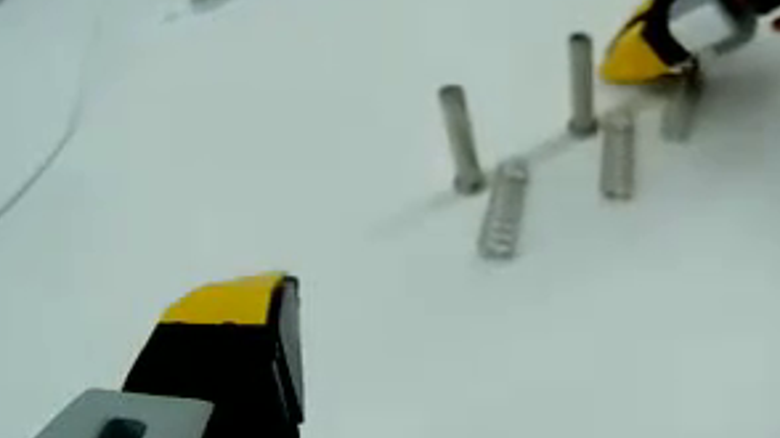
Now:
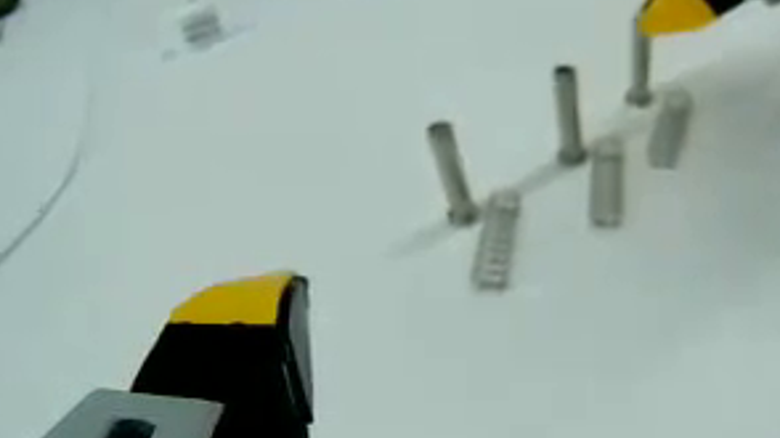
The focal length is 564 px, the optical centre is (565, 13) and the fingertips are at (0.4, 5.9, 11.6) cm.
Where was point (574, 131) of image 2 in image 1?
[586, 101]
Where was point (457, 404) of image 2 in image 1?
[459, 379]
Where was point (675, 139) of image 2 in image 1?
[687, 114]
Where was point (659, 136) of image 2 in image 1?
[672, 110]
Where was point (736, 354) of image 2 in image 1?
[746, 335]
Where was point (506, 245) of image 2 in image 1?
[514, 215]
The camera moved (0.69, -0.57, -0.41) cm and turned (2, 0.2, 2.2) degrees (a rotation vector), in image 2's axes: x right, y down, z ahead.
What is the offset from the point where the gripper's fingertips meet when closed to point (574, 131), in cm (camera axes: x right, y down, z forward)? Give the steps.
Match in image 1: (586, 101)
Lens distortion: small
With the camera's turn undone = (586, 101) rotated by (-2, -0.2, -2.2) degrees = (588, 120)
Shift in x = 588 - 574 = 14 px
Pixels from centre = 588 - 565 = 23 px
Depth = (focal length · move right - pixels from centre · move ahead) / shift = (564 · 0.69 - 23 · (-0.41)) / 14 = (389.16 - (-9.43)) / 14 = 398.59 / 14 = 28.5 cm
Right of the camera = (x - centre x) · depth / focal length = (574 - 565) · 28.5 / 564 = 0.5 cm
Down from the camera = (y - centre y) · depth / focal length = (131 - 13) · 28.5 / 564 = 6.0 cm
From the fingertips = (right, down, depth) - fingertips = (0.5, 6.0, 28.5) - (0.4, 5.9, 11.6) = (0.1, 0.1, 16.9) cm
Would the fingertips close on that exact spot? no
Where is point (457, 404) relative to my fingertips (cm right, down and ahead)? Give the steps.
Match in image 1: (459, 379)
Lens distortion: too large to triangulate
Depth ≈ 17.7 cm
Right of the camera ≈ -4.2 cm
Down from the camera ≈ 15.1 cm
From the fingertips = (right, down, depth) - fingertips = (-4.2, 15.1, 17.7) - (0.4, 5.9, 11.6) = (-4.6, 9.2, 6.1) cm
Would the fingertips close on that exact spot? no
